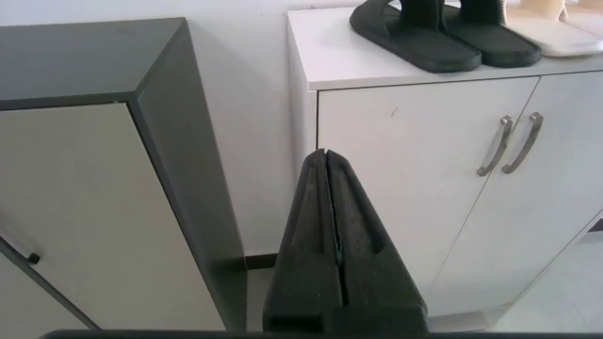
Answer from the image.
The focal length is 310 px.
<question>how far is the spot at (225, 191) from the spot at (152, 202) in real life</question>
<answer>I'd say 15.3 inches.</answer>
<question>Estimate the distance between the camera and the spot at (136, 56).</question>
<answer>15.8 inches, roughly.</answer>
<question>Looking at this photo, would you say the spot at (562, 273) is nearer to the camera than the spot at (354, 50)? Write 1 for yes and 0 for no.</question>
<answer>0</answer>
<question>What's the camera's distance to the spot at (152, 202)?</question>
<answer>The depth is 17.1 inches.</answer>
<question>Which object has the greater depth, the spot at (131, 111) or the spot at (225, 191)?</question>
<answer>The farther one is the spot at (225, 191).</answer>
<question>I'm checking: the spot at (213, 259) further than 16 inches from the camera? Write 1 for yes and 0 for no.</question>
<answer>1</answer>
